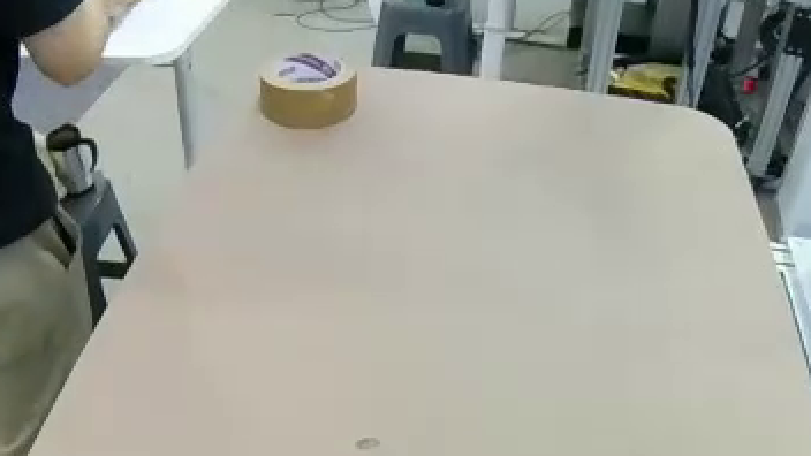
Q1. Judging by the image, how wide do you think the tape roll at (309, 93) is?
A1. To fit around the tape roll at (309, 93), the fingers should spread 10.5 centimeters.

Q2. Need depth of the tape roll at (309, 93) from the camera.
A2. From the lens, the tape roll at (309, 93) is about 86.7 centimeters away.

